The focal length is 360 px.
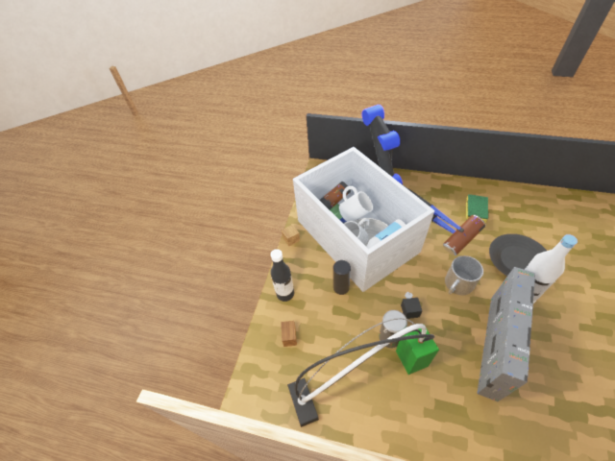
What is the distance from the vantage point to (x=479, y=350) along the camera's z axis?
1.03 m

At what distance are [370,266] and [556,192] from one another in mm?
872

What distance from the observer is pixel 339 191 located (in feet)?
4.09

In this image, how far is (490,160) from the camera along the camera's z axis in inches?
55.48

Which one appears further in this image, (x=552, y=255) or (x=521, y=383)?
(x=552, y=255)

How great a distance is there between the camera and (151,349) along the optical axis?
1.77m

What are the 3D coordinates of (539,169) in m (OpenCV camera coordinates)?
(0.898, -0.236, 1.387)

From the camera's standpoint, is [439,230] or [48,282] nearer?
[439,230]

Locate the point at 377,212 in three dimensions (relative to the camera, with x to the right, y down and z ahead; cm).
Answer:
(26.1, -6.7, 134.2)

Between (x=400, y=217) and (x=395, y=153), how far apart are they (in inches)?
15.16

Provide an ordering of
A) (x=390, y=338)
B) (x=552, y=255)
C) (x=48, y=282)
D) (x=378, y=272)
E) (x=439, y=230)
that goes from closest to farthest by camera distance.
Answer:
1. (x=390, y=338)
2. (x=552, y=255)
3. (x=378, y=272)
4. (x=439, y=230)
5. (x=48, y=282)

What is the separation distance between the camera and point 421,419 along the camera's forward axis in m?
0.93

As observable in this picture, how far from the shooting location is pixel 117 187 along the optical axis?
2.51 metres

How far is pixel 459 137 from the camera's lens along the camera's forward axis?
1363mm

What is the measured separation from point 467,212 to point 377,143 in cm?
41.8

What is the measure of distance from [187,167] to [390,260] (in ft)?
6.33

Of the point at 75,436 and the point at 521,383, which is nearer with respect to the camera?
the point at 521,383

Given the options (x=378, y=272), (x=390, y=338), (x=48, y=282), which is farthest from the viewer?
(x=48, y=282)

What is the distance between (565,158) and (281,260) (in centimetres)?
113.1

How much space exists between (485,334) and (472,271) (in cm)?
20.0

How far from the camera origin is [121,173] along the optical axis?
102.33 inches

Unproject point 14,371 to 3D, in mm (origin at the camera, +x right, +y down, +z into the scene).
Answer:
(-1427, 686, 1748)

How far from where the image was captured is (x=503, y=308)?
0.96m
